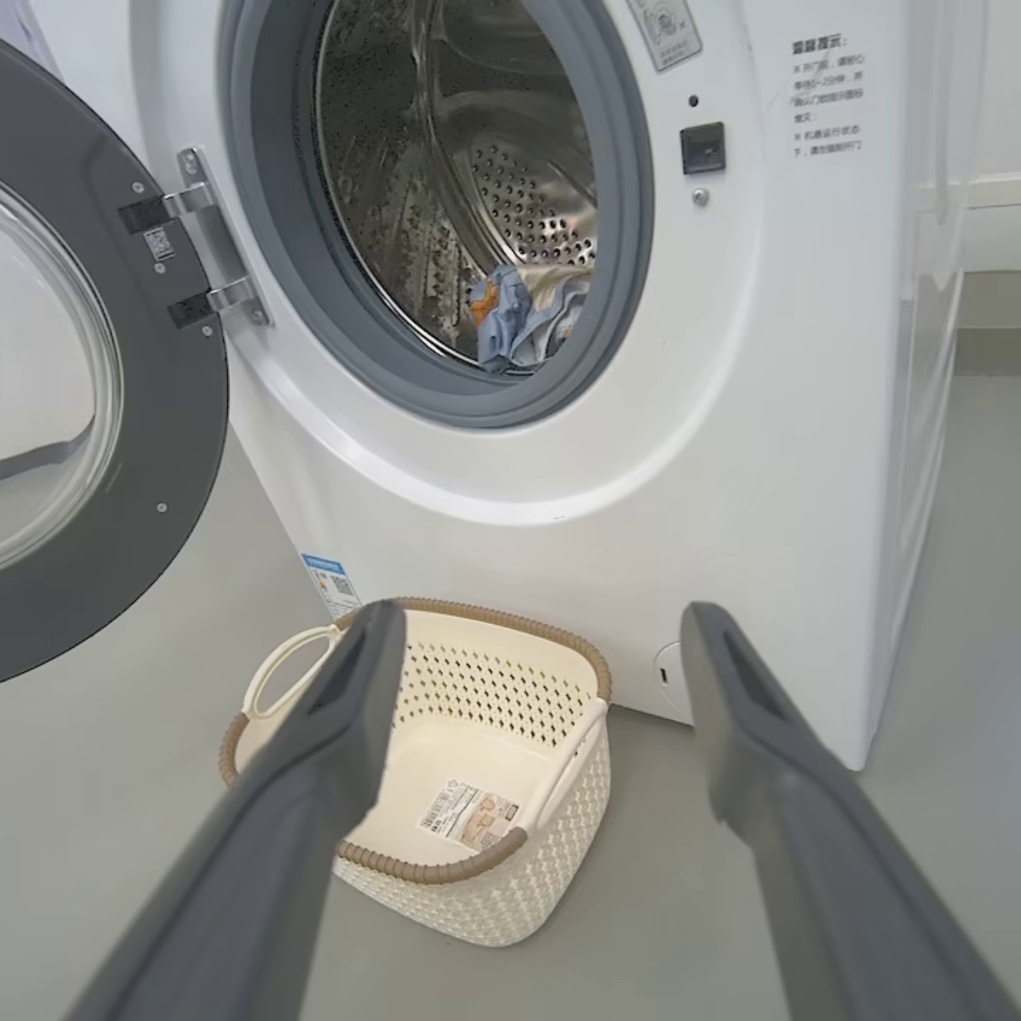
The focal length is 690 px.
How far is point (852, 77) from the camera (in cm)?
27.2
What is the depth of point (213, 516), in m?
1.16
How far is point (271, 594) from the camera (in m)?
0.92
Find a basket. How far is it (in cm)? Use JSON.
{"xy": [518, 725], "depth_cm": 62.1}
